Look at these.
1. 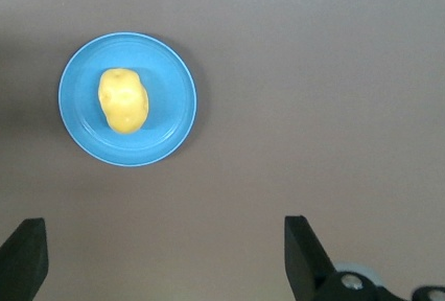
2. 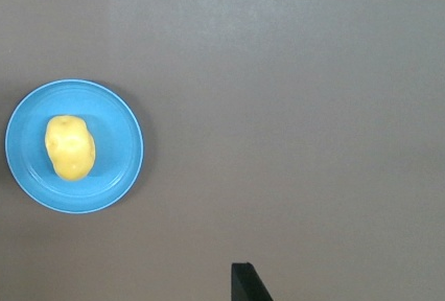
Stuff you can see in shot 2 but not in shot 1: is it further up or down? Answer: up
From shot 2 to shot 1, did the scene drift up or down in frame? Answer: up
